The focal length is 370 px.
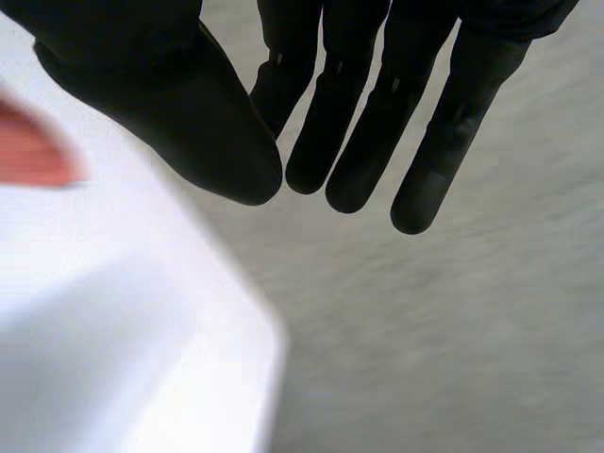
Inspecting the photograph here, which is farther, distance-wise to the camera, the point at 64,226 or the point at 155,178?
the point at 155,178

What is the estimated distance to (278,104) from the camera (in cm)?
13.7

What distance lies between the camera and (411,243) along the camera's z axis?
0.62 meters

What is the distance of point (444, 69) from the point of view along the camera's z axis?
54.9 centimetres

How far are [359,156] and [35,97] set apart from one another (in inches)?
19.25

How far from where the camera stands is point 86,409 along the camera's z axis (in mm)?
284

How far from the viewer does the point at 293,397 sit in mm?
721

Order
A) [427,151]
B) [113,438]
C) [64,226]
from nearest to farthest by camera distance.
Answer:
[427,151]
[113,438]
[64,226]

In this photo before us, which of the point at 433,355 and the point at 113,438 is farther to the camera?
the point at 433,355

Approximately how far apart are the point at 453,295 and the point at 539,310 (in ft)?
0.49

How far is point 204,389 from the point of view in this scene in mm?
410

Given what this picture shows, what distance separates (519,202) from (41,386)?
25.52 inches

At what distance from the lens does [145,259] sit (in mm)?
458

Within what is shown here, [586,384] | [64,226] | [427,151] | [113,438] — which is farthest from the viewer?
[586,384]

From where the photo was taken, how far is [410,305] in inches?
25.63

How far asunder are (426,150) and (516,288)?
2.025ft

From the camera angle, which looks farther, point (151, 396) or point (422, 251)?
point (422, 251)

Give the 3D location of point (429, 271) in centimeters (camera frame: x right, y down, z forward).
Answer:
(22.3, 8.2, 63.2)

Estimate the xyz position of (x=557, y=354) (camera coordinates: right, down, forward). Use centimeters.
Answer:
(45.8, 23.2, 65.2)

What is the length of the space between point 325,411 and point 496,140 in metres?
0.58

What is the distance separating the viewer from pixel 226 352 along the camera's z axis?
1.604 ft

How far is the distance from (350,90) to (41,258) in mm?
323

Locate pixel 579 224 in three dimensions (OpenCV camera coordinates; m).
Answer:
(0.453, 0.001, 0.592)
